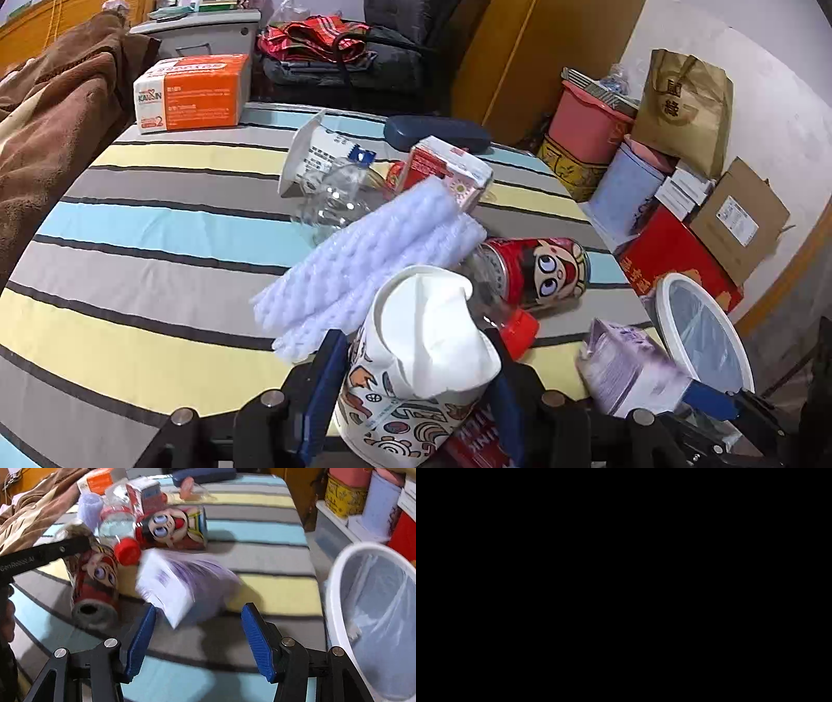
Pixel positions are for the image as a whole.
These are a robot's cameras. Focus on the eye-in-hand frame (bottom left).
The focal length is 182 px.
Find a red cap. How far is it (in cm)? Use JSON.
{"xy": [126, 550], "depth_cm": 18.6}
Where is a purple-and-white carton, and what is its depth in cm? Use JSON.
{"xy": [183, 585], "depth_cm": 11.2}
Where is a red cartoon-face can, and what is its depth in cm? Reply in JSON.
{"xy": [174, 527], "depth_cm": 19.6}
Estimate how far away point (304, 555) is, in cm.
19.3
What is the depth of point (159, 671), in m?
0.128
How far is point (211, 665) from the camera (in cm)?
12.8
